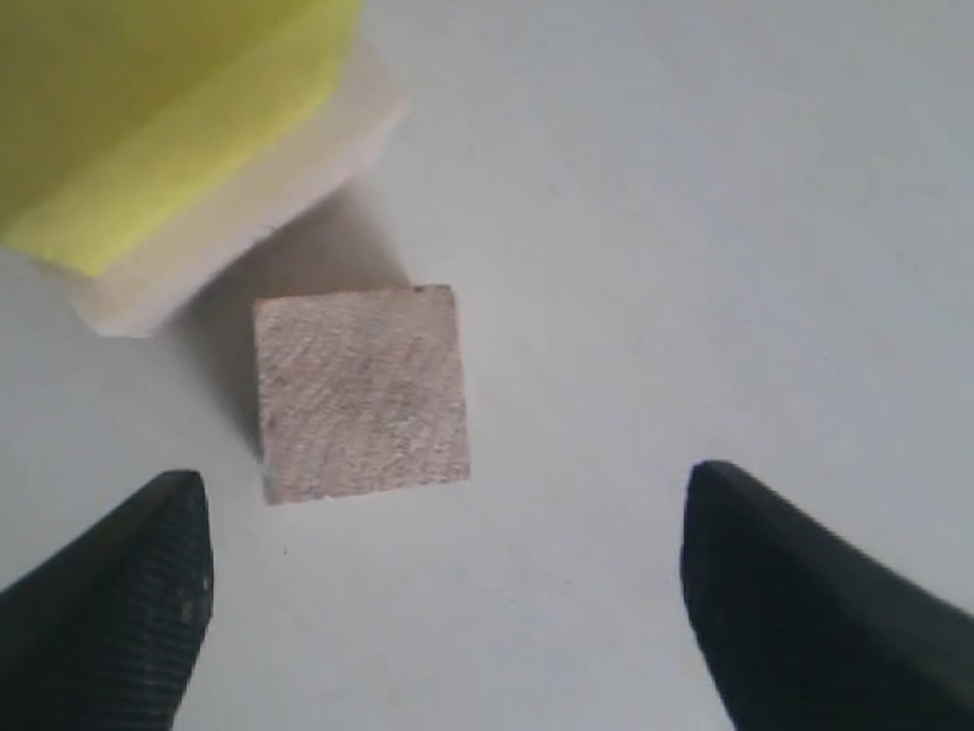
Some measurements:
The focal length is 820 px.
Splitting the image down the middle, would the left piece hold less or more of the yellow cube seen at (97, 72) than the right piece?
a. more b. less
a
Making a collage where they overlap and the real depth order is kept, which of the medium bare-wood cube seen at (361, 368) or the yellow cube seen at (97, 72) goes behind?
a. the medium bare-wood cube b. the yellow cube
a
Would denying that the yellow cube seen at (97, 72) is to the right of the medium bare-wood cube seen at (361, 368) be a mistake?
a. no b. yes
a
